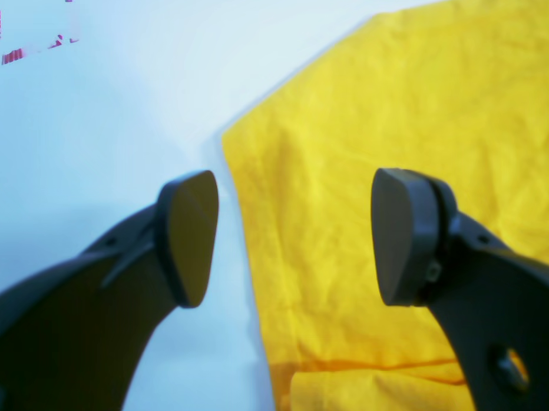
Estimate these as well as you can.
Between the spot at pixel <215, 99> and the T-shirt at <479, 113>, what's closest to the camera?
The T-shirt at <479, 113>.
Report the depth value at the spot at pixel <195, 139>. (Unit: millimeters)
Around 241 mm.
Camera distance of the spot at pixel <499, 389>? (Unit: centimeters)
Around 6.2 cm.
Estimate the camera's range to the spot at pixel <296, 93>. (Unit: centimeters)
Around 21.3 cm.
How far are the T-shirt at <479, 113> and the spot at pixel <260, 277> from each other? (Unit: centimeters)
Around 16.8 cm.
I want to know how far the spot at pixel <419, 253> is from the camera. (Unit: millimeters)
Around 74 mm.
